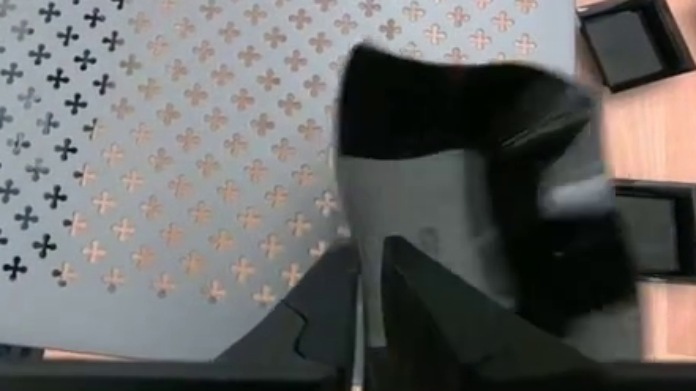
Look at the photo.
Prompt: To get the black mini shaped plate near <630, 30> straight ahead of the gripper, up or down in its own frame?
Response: up

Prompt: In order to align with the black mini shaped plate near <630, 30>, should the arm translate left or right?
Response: right

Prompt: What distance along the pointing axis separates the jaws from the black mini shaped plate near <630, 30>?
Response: around 26.0 cm

